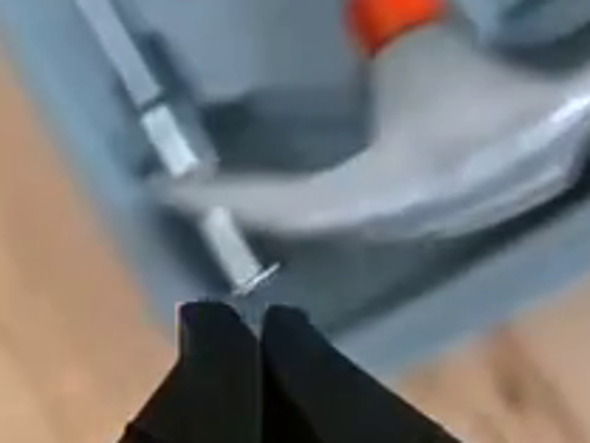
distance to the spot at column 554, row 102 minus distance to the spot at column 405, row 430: 0.040 metres
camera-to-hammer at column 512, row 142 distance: 0.117 metres
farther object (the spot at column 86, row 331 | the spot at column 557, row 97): The spot at column 86, row 331
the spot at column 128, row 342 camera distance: 0.180 metres
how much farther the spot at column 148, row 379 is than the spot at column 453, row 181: 0.060 metres
